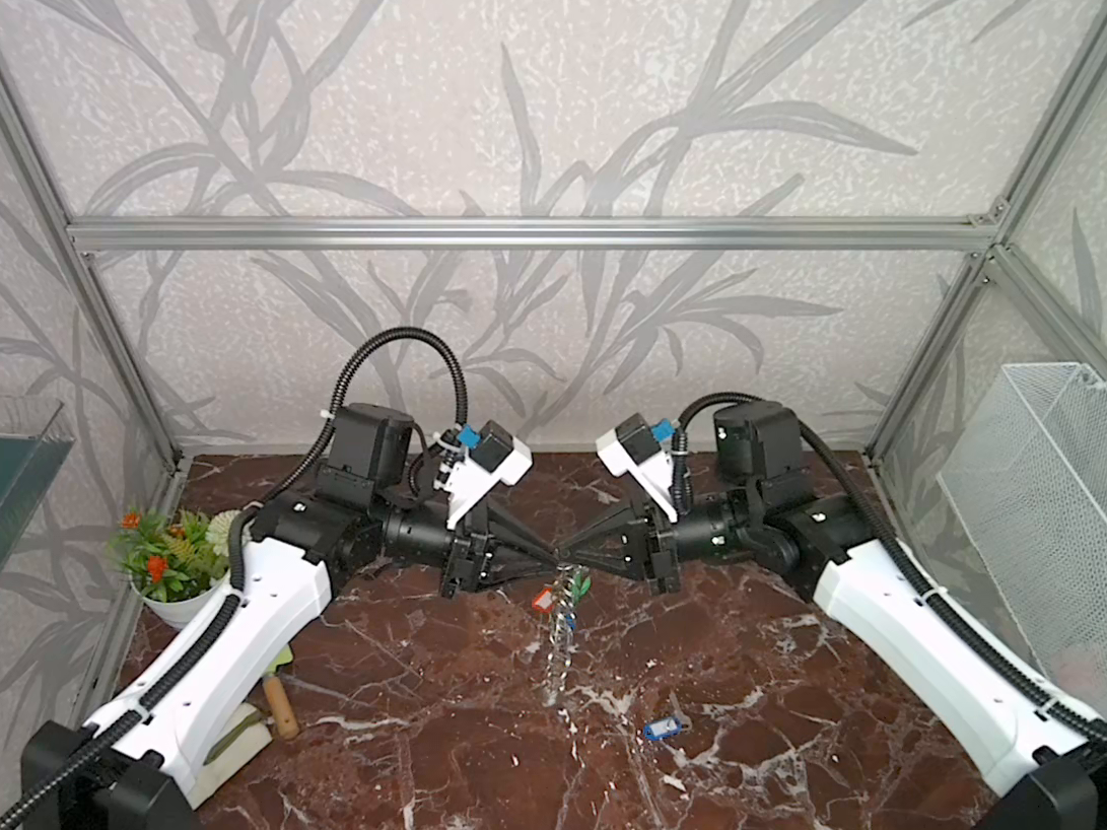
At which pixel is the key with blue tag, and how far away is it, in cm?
(670, 727), 92.7 cm
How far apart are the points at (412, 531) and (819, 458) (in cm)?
35.0
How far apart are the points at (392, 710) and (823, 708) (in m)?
0.551
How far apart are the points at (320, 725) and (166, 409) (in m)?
0.605
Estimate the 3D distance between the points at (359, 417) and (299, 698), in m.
0.494
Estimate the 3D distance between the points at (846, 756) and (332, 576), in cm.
69.4
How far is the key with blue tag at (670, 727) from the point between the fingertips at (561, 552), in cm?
36.2
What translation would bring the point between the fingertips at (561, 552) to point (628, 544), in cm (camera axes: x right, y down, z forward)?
5.8, -0.8, -2.1
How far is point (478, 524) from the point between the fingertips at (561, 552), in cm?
9.3
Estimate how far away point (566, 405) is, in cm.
122.6
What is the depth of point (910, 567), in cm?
53.7
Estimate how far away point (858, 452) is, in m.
1.254
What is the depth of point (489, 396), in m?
1.223
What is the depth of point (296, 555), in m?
0.547
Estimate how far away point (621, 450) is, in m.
0.627
